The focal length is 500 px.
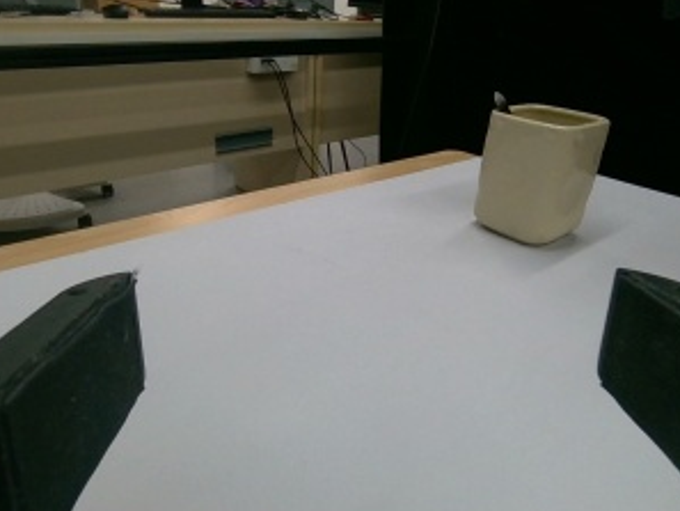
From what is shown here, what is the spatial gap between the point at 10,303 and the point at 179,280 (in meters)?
0.114

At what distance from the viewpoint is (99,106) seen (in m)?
1.314

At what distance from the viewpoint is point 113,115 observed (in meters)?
1.346

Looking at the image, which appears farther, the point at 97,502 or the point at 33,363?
the point at 97,502

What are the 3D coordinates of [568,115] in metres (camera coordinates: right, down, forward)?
(0.207, -0.127, 0.460)

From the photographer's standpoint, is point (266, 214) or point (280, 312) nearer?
point (280, 312)

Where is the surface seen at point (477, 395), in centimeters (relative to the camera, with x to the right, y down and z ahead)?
(7.6, 7.8, 27.8)

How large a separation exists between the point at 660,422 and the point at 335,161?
2003 mm

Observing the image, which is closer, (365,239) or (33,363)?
(33,363)

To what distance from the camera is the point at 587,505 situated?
0.719 feet

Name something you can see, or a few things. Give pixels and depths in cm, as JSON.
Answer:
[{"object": "cup", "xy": [539, 177], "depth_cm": 42.2}]

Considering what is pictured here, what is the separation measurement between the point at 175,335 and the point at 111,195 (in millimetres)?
2025

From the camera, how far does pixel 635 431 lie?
10.20 inches

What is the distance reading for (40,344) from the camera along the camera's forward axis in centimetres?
6.6

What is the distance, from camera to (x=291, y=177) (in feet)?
6.045

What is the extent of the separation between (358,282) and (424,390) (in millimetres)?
121

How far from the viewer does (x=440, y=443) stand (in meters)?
0.246

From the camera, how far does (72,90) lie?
125.6cm
